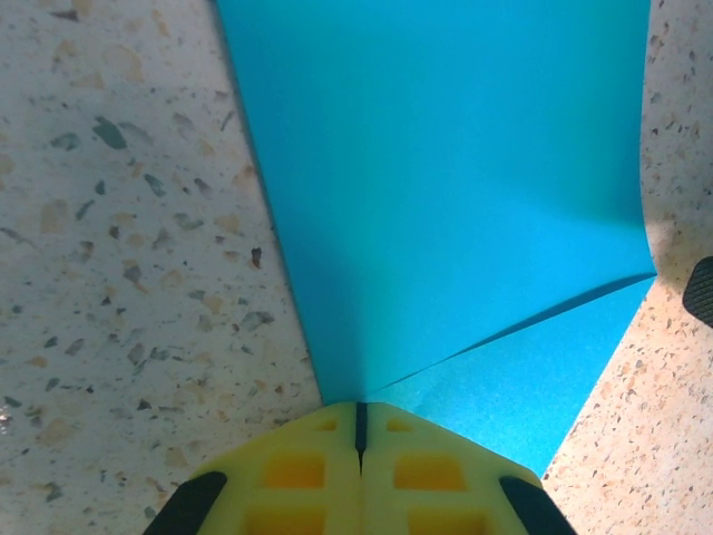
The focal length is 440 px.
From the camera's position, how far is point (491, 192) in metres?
0.094

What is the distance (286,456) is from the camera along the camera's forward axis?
0.227 ft

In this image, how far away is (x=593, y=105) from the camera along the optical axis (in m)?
0.100

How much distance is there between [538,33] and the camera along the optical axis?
0.089 m

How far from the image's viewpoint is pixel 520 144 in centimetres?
9.4

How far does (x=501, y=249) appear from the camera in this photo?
0.325 feet

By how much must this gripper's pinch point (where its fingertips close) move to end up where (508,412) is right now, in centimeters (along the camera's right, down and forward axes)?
(3.8, 0.4, 2.0)

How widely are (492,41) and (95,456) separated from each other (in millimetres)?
107

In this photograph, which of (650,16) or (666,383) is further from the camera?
(666,383)

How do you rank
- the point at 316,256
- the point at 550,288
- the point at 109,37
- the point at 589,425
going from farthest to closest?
1. the point at 589,425
2. the point at 550,288
3. the point at 316,256
4. the point at 109,37

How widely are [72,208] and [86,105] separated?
0.015 metres

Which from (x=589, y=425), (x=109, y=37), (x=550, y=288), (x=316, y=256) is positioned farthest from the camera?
(x=589, y=425)

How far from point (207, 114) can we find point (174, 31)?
0.012 meters

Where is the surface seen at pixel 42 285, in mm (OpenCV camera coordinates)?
(-48, 3, 66)

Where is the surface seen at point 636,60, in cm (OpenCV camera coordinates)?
(6.6, -4.9, 10.1)

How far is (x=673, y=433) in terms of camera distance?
0.491ft

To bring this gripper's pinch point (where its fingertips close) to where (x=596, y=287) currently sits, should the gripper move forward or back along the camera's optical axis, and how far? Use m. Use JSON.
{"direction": "forward", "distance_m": 0.022}

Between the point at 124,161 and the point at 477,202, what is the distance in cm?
6.8

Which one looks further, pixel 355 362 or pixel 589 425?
pixel 589 425

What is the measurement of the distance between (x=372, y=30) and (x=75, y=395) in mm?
80

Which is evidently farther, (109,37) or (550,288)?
(550,288)

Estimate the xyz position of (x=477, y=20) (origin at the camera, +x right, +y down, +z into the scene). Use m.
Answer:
(0.023, -0.048, 0.083)

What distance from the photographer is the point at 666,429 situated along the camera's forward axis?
0.147 meters

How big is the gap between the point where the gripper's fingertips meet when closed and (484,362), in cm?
3.4

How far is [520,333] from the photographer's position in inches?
4.25

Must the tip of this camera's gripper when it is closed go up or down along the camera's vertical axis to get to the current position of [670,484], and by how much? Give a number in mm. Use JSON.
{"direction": "down", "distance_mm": 45}
